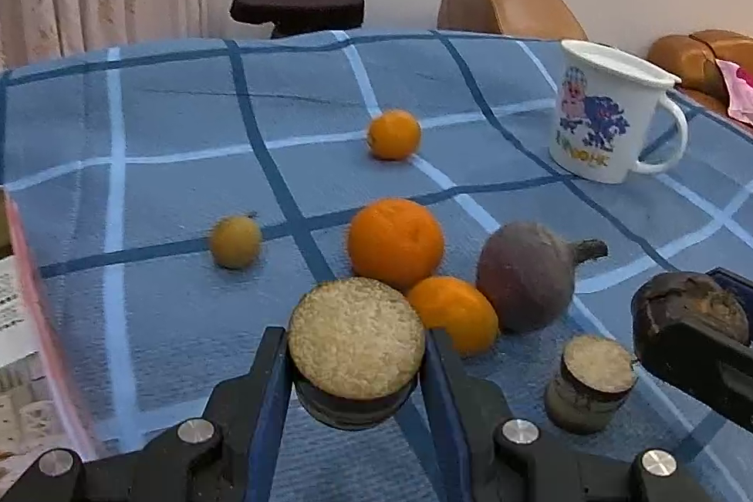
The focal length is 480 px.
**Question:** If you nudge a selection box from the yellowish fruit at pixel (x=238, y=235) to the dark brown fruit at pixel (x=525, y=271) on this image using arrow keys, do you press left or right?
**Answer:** right

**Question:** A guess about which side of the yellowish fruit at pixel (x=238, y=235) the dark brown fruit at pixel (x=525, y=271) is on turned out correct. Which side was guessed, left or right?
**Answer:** right

